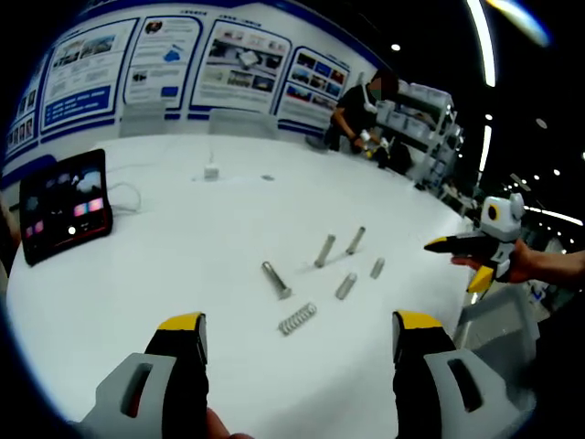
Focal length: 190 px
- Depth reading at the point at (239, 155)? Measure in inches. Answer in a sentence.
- As far as I can tell, the point at (239, 155) is 25.8 in from the camera.
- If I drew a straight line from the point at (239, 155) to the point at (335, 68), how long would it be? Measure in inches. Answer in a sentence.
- The direct distance between the point at (239, 155) and the point at (335, 68) works out to 94.0 in.
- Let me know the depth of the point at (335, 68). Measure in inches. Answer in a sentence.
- The camera sees the point at (335, 68) at a depth of 76.9 in.
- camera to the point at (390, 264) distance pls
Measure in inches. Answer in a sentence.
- The range from the camera to the point at (390, 264) is 14.2 in.
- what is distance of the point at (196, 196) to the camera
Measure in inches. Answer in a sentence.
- Measured from the camera, the point at (196, 196) is 14.4 in away.
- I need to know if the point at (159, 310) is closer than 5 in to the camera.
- No.
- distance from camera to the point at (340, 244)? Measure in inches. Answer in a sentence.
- The camera is separated from the point at (340, 244) by 14.6 in.
